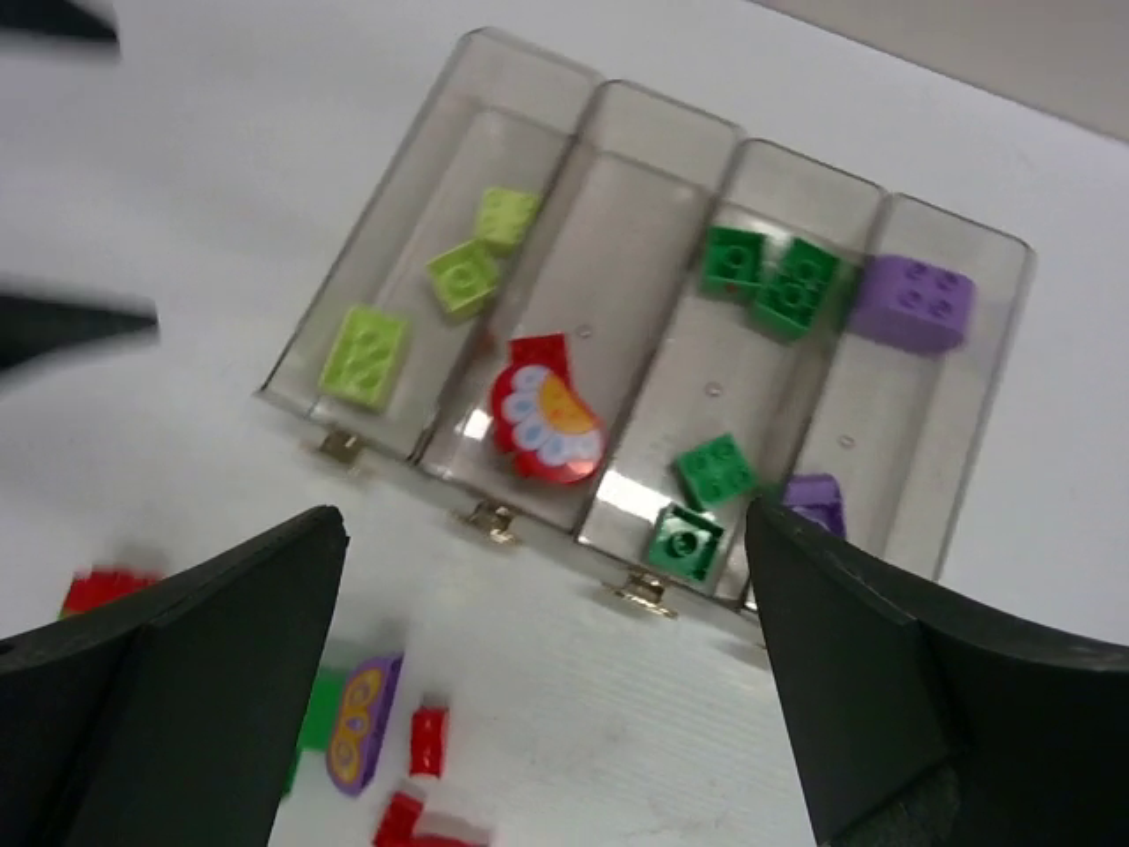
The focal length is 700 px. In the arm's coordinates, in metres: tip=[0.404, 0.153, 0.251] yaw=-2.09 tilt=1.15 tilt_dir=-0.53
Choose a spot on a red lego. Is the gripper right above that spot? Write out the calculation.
Red lego: at (429, 722)
Where the gripper would land: (551, 581)
Offset right in the picture ≈ -0.059 m
Offset up in the picture ≈ -0.067 m
Picture right, in the arm's axes = (cos(yaw), sin(yaw)) = (cos(-2.09), sin(-2.09)) = (-0.496, -0.868)
Picture up, in the arm's axes = (-sin(yaw), cos(yaw)) = (0.868, -0.496)
Move = offset right × picture right + offset up × picture up = -0.059 × (-0.496, -0.868) + (-0.067) × (0.868, -0.496) = (-0.029, 0.084) m
New position = tip + move = (0.404, 0.153) + (-0.029, 0.084) = (0.375, 0.237) m
Length of the move = √((-0.029)² + 0.084²) = 0.089 m
Lined up (within 0.02 m)? 0.089 ≥ 0.02, so no
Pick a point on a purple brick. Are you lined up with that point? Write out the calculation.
Purple brick: at (914, 304)
Where the gripper would land: (551, 581)
Offset right in the picture ≈ 0.186 m
Offset up in the picture ≈ 0.134 m
Picture right, in the arm's axes = (cos(yaw), sin(yaw)) = (cos(-2.09), sin(-2.09)) = (-0.496, -0.868)
Picture up, in the arm's axes = (-sin(yaw), cos(yaw)) = (0.868, -0.496)
Move = offset right × picture right + offset up × picture up = 0.186 × (-0.496, -0.868) + 0.134 × (0.868, -0.496) = (0.024, -0.228) m
New position = tip + move = (0.404, 0.153) + (0.024, -0.228) = (0.428, -0.075) m
Length of the move = √(0.024² + (-0.228)²) = 0.229 m
Lined up (within 0.02 m)? 0.229 ≥ 0.02, so no
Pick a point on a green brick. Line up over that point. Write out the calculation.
Green brick: at (362, 366)
Where the gripper would land: (551, 581)
Offset right in the picture ≈ -0.099 m
Offset up in the picture ≈ 0.109 m
Picture right, in the arm's axes = (cos(yaw), sin(yaw)) = (cos(-2.09), sin(-2.09)) = (-0.496, -0.868)
Picture up, in the arm's axes = (-sin(yaw), cos(yaw)) = (0.868, -0.496)
Move = offset right × picture right + offset up × picture up = -0.099 × (-0.496, -0.868) + 0.109 × (0.868, -0.496) = (0.144, 0.032) m
New position = tip + move = (0.404, 0.153) + (0.144, 0.032) = (0.548, 0.185) m
Length of the move = √(0.144² + 0.032²) = 0.148 m
Lined up to begin with (within 0.02 m)? 0.148 ≥ 0.02, so no
